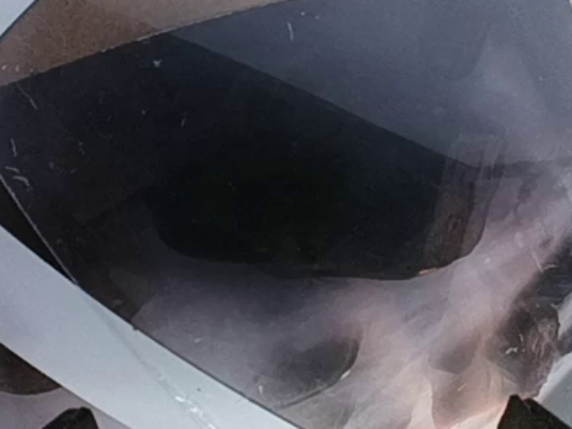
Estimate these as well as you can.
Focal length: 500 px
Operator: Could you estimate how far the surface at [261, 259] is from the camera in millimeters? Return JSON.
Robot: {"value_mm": 146}
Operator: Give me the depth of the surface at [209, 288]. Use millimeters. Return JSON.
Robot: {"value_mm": 140}
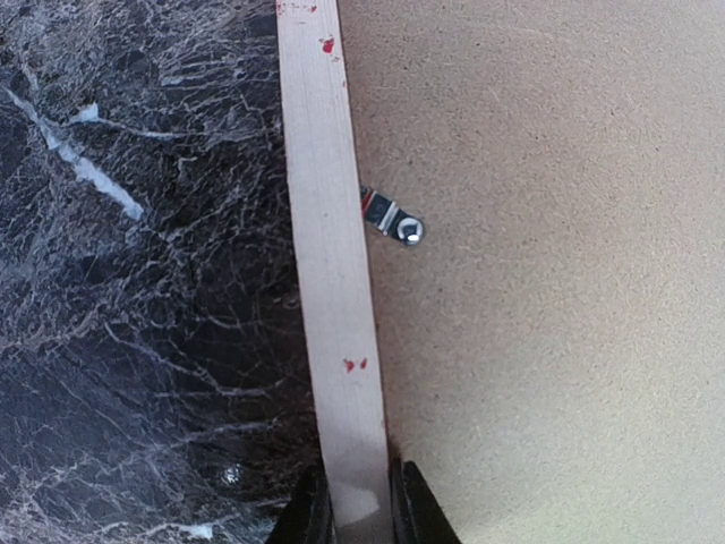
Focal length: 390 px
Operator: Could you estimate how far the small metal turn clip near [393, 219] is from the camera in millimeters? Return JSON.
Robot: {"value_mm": 100}
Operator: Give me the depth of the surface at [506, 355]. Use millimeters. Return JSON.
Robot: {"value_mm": 100}
